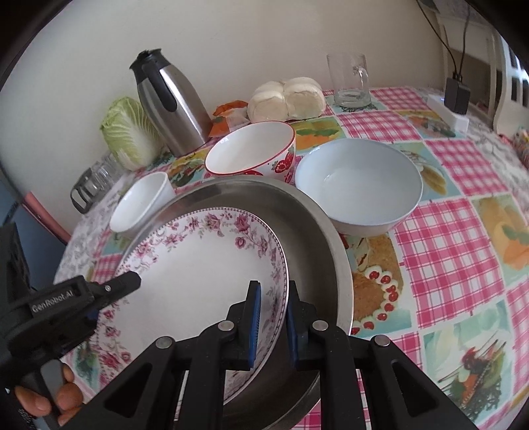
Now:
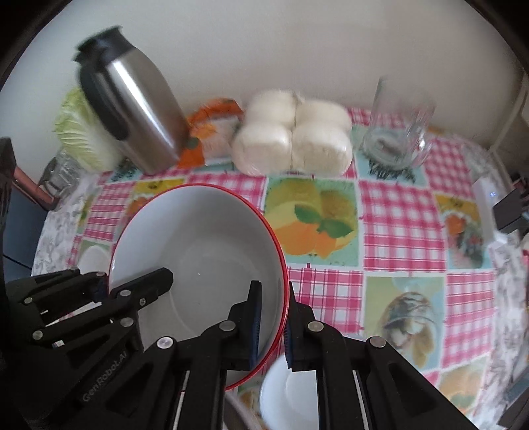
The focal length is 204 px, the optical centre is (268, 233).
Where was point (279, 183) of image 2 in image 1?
hidden
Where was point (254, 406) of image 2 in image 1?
hidden
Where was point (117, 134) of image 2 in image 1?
[168, 106]
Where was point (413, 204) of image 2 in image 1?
[379, 115]
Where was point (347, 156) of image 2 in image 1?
[320, 95]
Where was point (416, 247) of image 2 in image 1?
[390, 131]
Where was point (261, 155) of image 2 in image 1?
[267, 107]
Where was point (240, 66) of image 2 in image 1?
[240, 79]
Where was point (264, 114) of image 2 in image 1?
[264, 89]
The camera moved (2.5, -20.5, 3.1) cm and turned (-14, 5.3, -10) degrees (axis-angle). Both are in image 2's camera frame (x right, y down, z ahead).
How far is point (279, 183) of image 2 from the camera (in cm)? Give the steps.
Same point in image 1: hidden, so can't triangulate
Estimated depth ≈ 25.7 cm
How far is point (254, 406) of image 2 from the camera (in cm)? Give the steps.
Same point in image 1: hidden, so can't triangulate
Estimated depth ≈ 16.0 cm
